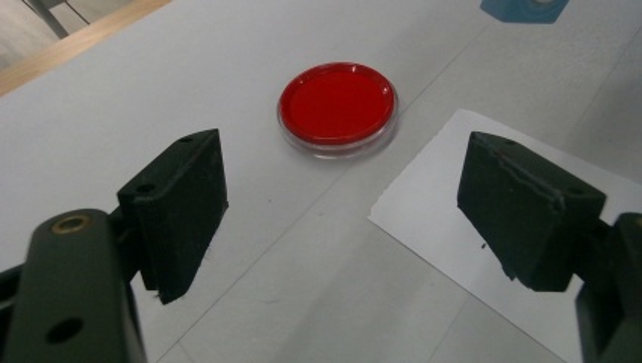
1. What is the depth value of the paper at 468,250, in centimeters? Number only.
16.4
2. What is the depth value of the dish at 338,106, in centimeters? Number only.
21.7
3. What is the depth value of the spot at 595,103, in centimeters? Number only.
20.9
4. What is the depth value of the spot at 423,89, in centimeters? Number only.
23.4
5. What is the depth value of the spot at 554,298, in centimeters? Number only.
14.7
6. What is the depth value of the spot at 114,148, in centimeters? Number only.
23.5
